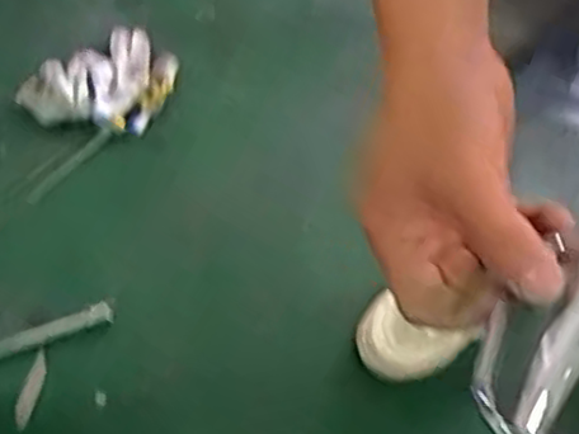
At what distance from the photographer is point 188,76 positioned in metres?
1.22

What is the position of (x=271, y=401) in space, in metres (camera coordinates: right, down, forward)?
(-0.023, 0.226, 1.039)

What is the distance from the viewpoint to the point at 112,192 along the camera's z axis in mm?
1085

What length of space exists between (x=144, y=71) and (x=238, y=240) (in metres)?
0.30

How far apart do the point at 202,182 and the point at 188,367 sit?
0.23m

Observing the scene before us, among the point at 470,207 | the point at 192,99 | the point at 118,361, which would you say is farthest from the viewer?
the point at 192,99

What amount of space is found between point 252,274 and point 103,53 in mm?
400

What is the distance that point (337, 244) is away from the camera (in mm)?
1109

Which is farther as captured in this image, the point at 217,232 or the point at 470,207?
the point at 217,232

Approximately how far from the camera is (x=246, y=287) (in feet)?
3.50

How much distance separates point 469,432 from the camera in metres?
0.91

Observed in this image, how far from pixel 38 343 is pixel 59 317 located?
1.47 inches

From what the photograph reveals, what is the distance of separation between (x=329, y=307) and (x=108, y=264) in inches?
11.14

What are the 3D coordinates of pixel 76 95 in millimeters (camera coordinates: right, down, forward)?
(-295, -168, 1177)

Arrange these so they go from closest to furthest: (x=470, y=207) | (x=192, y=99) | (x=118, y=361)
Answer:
1. (x=470, y=207)
2. (x=118, y=361)
3. (x=192, y=99)

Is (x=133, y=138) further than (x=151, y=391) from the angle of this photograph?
Yes

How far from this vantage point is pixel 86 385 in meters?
0.99

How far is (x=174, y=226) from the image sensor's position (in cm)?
104.0

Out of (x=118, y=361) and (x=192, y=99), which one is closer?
(x=118, y=361)

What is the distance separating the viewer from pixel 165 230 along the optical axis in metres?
1.03

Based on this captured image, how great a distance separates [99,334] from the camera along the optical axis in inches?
39.74

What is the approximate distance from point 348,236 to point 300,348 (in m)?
0.16

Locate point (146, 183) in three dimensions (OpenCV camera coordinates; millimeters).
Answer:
(-180, -42, 1069)
